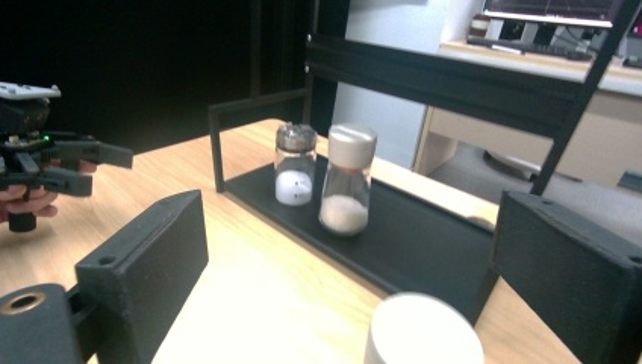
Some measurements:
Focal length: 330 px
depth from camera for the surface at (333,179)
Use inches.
15.9 inches from the camera.

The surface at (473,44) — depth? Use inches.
61.5 inches, roughly.

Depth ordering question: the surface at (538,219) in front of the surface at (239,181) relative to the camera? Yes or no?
Yes.

